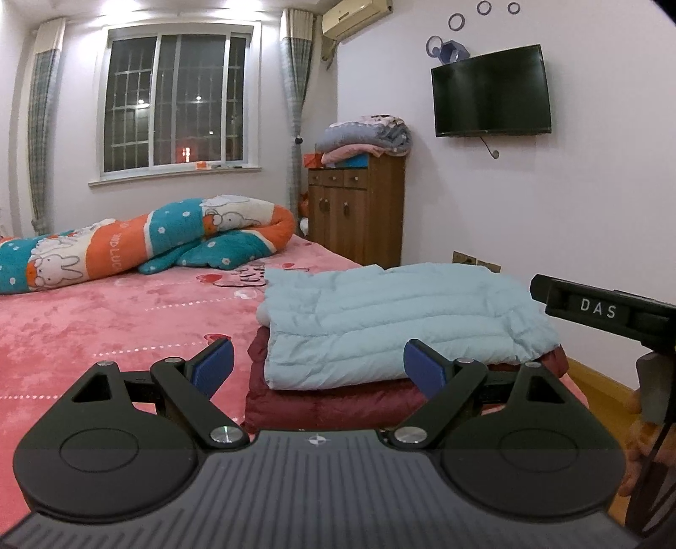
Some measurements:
[INFO] distance from camera to point (583, 204): 880 mm
[INFO] distance point (220, 156) to point (184, 388): 2609 mm
[INFO] point (237, 253) camera distance: 972 mm
[INFO] camera-to-point (145, 170) distance: 2094 mm
[INFO] point (195, 324) camera distance: 606 mm
[INFO] camera range to point (184, 388): 76 mm
[INFO] proximity winner point (220, 156) vs point (239, 408): point (239, 408)
[INFO] point (239, 408) / point (583, 204) distance: 1321 mm
